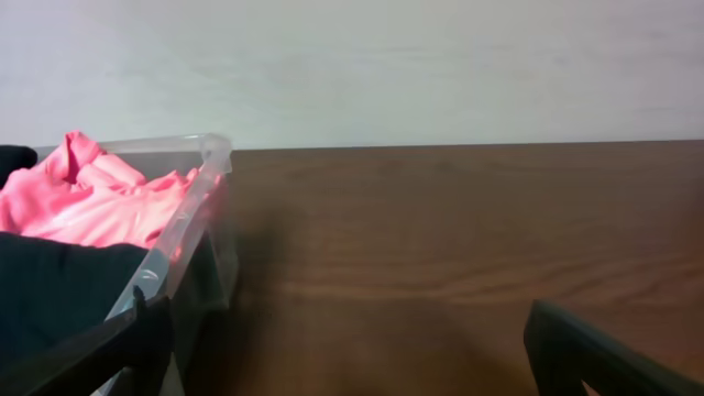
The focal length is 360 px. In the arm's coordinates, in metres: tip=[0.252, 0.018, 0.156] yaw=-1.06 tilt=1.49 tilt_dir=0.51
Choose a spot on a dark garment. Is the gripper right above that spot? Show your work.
Dark garment: at (64, 279)
Going straight down, the gripper lands: below the image
Error right in the image ≈ -0.170 m
Error up in the image ≈ 0.089 m
Image right, in the arm's axes = (cos(yaw), sin(yaw)) = (cos(-1.06), sin(-1.06)) = (0.489, -0.872)
Image up, in the arm's axes = (-sin(yaw), cos(yaw)) = (0.872, 0.489)
Move = error right × image right + error up × image up = -0.170 × (0.489, -0.872) + 0.089 × (0.872, 0.489) = (-0.006, 0.192) m
New position = tip + move = (0.252, 0.018) + (-0.006, 0.192) = (0.246, 0.210) m
Length of the move = √((-0.006)² + 0.192²) = 0.192 m
Lined up (within 0.02 m)? 0.192 ≥ 0.02, so no
